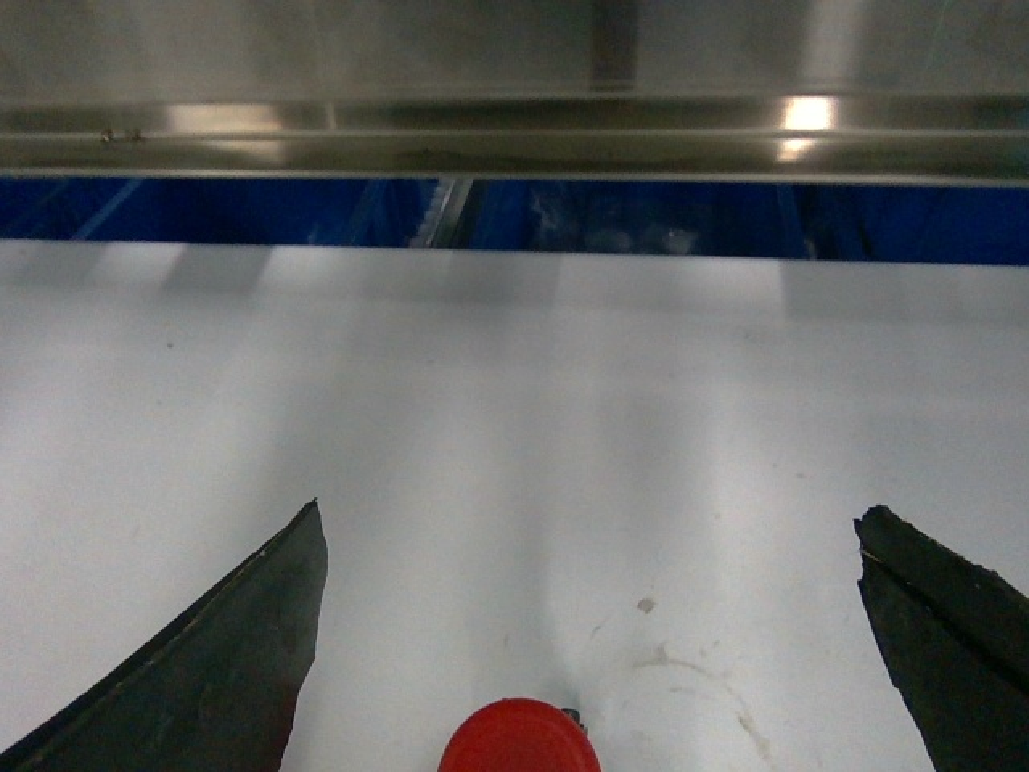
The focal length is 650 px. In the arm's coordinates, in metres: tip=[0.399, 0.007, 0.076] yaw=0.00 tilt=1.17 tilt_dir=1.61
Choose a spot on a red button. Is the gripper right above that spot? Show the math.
Red button: at (516, 735)
Going straight down, the gripper lands at: (599, 713)
Error right in the image ≈ -0.019 m
Error up in the image ≈ -0.017 m
Image right, in the arm's axes = (cos(yaw), sin(yaw)) = (cos(0.00), sin(0.00)) = (1.000, 0.000)
Image up, in the arm's axes = (-sin(yaw), cos(yaw)) = (0.000, 1.000)
Move = error right × image right + error up × image up = -0.019 × (1.000, 0.000) + (-0.017) × (0.000, 1.000) = (-0.019, -0.017) m
Goal = tip + move = (0.399, 0.007) + (-0.019, -0.017) = (0.380, -0.010) m
Length of the move = √((-0.019)² + (-0.017)²) = 0.025 m
Lined up (within 0.02 m)? 0.025 ≥ 0.02, so no
